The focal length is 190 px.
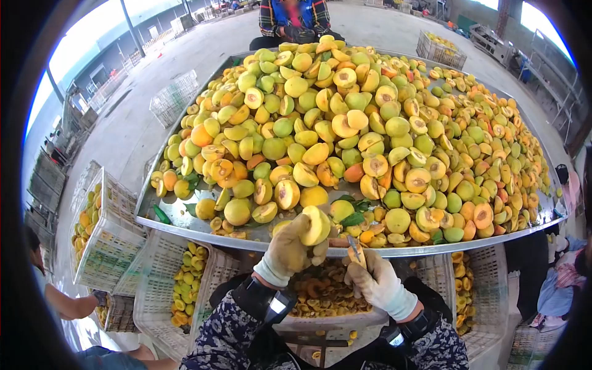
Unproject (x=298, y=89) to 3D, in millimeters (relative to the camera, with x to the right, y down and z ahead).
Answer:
(-34, -266, 469)

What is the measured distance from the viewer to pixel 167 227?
40.5 centimetres

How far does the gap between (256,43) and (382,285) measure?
1368 mm

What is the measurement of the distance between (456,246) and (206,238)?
0.614 m

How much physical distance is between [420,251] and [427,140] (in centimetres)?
28.0

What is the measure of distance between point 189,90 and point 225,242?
1.580 metres

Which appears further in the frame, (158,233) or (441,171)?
(158,233)

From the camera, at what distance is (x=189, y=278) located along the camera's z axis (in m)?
0.671

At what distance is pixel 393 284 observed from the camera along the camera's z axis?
9.60 inches

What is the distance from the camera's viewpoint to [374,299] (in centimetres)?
23.6

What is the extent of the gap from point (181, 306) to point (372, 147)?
103.5 cm

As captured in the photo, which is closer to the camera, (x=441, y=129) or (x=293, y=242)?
(x=293, y=242)

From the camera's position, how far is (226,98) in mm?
489

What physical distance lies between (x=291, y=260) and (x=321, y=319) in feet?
1.309

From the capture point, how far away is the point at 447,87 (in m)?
0.721

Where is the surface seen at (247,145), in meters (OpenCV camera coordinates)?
(-0.161, -0.106, 0.456)

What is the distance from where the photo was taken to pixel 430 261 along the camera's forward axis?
2.054ft

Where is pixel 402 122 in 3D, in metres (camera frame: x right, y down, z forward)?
(0.225, -0.158, 0.408)

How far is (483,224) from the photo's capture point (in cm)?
34.9

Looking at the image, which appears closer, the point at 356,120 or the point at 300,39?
the point at 356,120

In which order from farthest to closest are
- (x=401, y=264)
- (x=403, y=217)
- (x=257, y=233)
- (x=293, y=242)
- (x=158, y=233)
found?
(x=401, y=264) → (x=158, y=233) → (x=257, y=233) → (x=403, y=217) → (x=293, y=242)

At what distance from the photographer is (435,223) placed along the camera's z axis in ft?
1.252

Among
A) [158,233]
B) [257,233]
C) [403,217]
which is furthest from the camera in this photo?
[158,233]
